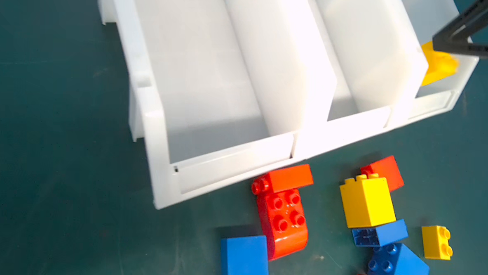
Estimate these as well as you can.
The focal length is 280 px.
1. Is the yellow brick at (x=369, y=211) too big across to fit between gripper fingers set to 2 centimeters? (yes/no)
yes
2. From the viewpoint of the camera, is the yellow brick at (x=369, y=211) to the right or left of the blue brick at (x=245, y=263)?
right
3. Moving the yellow brick at (x=369, y=211) toward the blue brick at (x=245, y=263): up or down, as seen in the picture?
down
